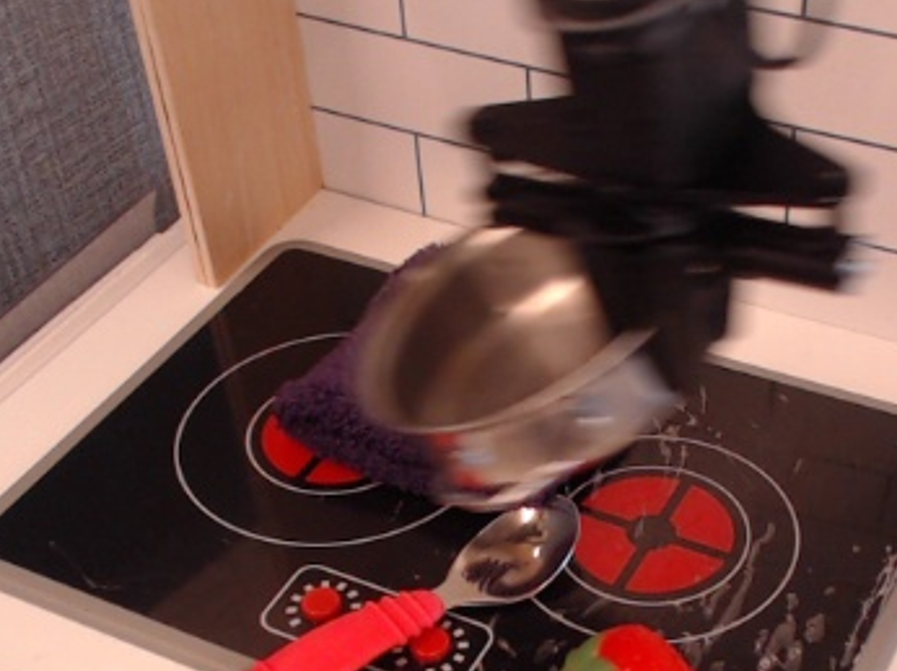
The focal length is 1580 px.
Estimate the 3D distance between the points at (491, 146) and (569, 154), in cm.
2.3
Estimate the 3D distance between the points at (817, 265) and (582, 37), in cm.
8.0
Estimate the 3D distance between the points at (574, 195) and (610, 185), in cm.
2.8
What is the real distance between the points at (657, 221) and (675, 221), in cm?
0.5
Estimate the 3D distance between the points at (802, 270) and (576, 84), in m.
0.069
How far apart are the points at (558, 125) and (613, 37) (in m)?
0.058
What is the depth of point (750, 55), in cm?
38.2
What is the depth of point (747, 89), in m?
0.386
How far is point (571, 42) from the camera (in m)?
0.338
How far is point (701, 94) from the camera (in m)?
0.363
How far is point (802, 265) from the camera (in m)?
0.377
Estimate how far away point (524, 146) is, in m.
0.387
